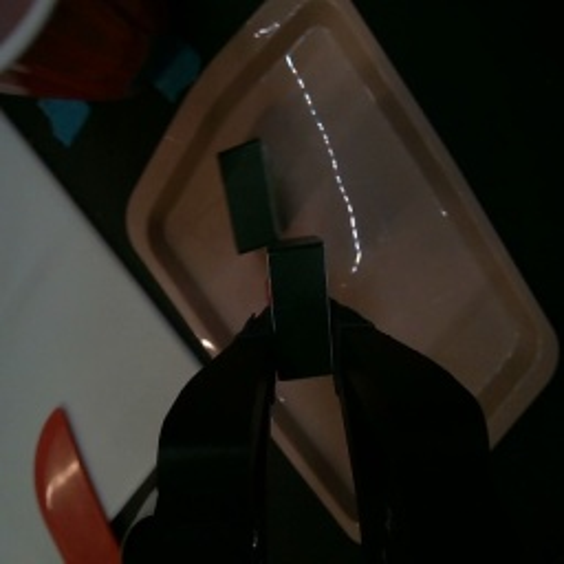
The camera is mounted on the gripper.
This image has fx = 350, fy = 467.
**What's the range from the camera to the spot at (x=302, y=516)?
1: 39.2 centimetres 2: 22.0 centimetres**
2

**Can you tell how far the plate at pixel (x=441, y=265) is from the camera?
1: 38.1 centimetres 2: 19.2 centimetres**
2

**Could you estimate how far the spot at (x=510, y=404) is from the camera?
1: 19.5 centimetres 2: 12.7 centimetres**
1

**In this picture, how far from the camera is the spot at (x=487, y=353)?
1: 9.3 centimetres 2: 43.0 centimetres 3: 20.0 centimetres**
3

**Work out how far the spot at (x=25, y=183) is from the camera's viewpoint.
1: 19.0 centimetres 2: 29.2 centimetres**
1

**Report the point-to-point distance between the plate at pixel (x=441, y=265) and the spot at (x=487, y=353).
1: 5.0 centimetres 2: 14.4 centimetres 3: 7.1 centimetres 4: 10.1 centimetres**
1

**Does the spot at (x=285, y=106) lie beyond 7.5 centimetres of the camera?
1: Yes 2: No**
1

